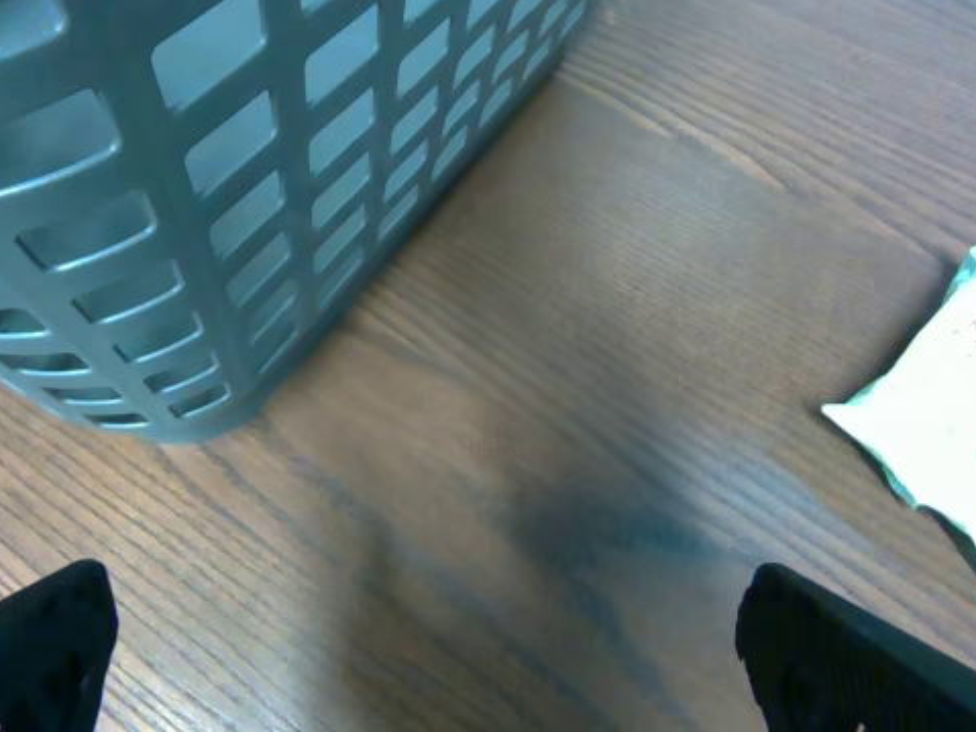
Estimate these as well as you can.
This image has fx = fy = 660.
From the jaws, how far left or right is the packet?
right 0.203 meters
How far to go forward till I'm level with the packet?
around 0.144 meters
